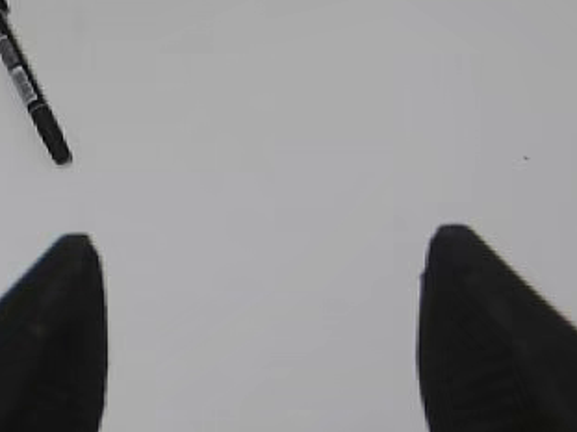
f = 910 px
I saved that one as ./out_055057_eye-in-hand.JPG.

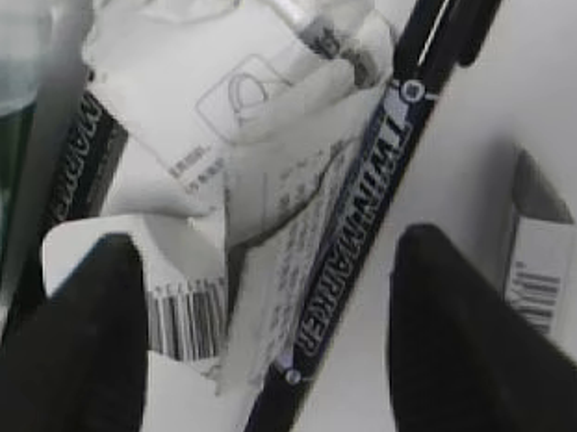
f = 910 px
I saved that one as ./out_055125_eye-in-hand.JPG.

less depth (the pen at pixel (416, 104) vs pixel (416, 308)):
Pixel (416, 308)
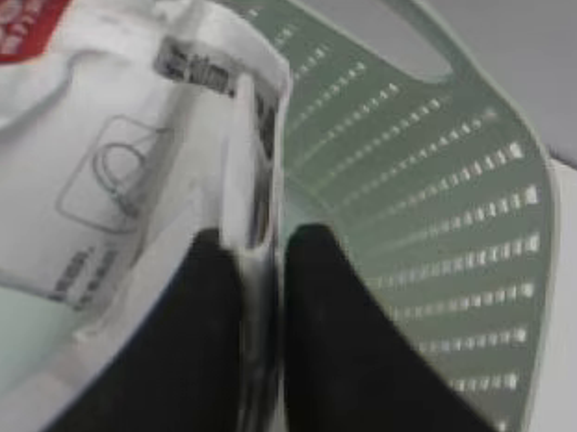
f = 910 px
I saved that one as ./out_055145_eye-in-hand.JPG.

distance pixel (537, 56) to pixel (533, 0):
2.9 centimetres
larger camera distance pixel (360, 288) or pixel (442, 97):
Pixel (442, 97)
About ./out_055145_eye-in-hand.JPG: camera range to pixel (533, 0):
26.1 centimetres
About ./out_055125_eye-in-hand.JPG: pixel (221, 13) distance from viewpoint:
15.6 centimetres
